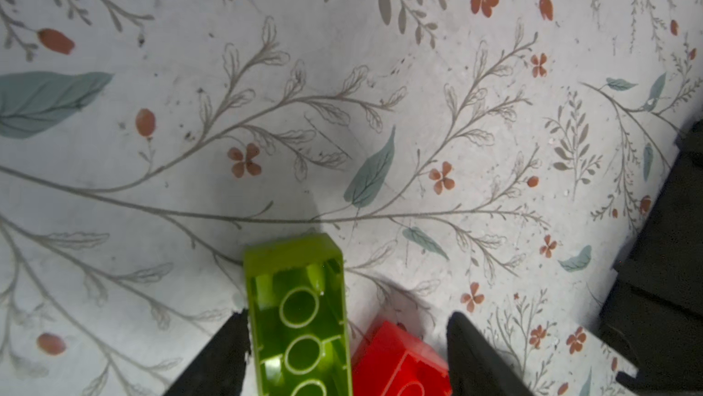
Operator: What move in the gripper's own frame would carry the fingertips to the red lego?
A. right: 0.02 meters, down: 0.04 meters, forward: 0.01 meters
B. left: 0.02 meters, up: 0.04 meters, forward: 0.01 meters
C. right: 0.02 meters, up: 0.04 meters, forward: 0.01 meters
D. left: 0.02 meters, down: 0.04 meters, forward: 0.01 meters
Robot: A
